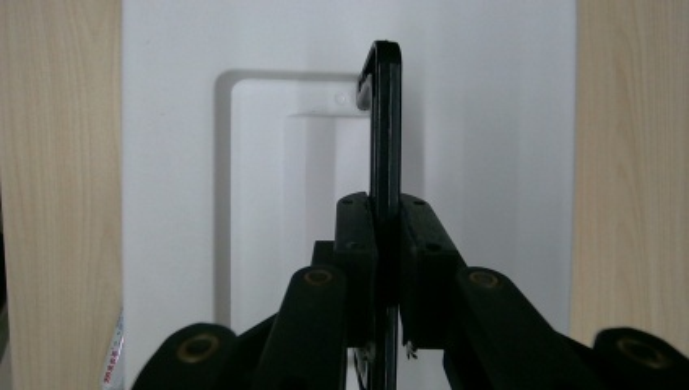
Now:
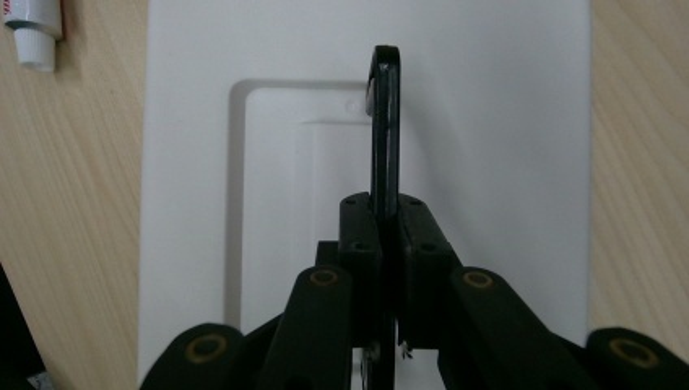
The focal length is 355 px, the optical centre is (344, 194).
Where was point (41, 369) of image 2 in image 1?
out of view
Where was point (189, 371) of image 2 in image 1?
on the gripper
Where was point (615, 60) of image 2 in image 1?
out of view
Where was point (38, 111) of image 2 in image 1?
out of view
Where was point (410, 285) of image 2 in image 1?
on the gripper
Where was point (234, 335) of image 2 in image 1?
on the gripper
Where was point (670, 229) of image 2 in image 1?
out of view
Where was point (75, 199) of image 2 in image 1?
out of view
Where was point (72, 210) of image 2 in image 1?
out of view
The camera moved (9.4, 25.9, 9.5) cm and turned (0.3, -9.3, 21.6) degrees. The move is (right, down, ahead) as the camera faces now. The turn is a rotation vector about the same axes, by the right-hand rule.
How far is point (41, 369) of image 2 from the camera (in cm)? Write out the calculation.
In image 1: out of view, so can't triangulate
Depth ~ 19.0 cm
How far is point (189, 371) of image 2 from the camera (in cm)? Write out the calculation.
In image 1: it moves with the camera, so can't triangulate
Depth ~ 5.1 cm
